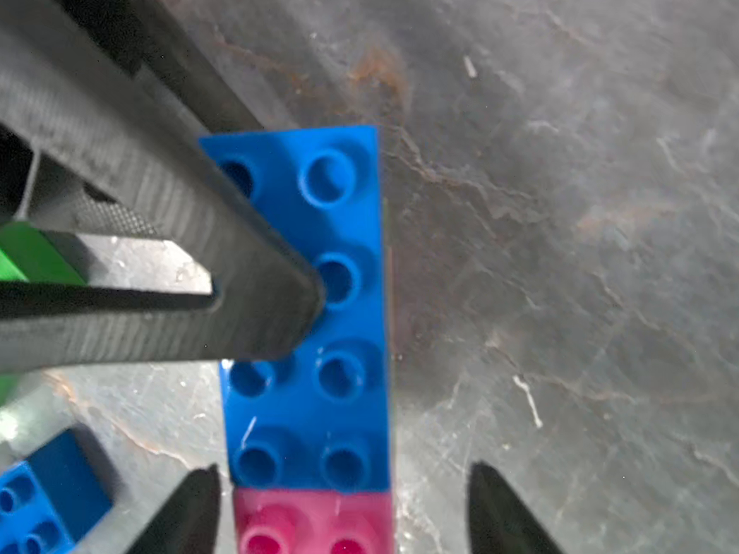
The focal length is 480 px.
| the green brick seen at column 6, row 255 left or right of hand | left |
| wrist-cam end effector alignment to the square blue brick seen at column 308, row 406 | left 1 cm, up 2 cm |
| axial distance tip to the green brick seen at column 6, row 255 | 6 cm |
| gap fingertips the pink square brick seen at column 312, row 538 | 1 cm |
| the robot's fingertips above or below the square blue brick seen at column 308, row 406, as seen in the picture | below |
